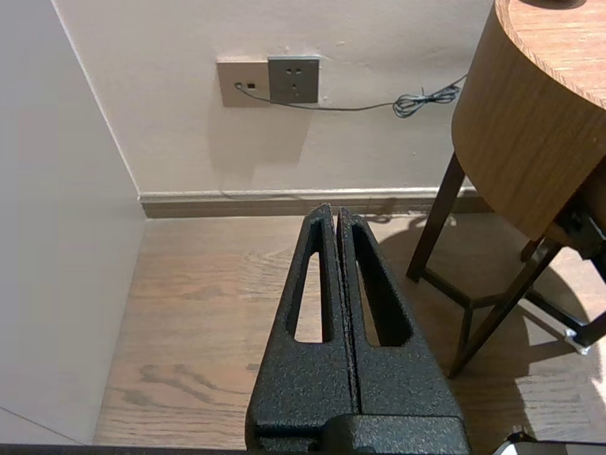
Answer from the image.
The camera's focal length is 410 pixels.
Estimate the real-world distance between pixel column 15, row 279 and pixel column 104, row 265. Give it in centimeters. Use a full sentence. In the real scene, pixel column 15, row 279 and pixel column 104, row 265 are separated by 22.6 centimeters, point to point.
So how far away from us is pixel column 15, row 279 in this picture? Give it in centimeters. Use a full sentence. The scene depth at pixel column 15, row 279 is 46.5 centimeters.
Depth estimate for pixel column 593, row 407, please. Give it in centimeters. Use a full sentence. The depth of pixel column 593, row 407 is 66.9 centimeters.
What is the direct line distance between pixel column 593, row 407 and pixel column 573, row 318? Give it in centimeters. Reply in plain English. Straight-line distance, pixel column 593, row 407 to pixel column 573, row 318: 15.2 centimeters.
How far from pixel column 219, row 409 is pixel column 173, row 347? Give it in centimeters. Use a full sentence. Going straight from pixel column 173, row 347 to pixel column 219, row 409 covers 14.2 centimeters.
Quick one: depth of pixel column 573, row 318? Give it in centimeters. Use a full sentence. The z-distance from the camera to pixel column 573, row 318 is 74.6 centimeters.
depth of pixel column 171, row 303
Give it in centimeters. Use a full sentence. In camera coordinates, pixel column 171, row 303 has a depth of 77.6 centimeters.
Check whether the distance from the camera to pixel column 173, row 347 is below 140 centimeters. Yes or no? Yes
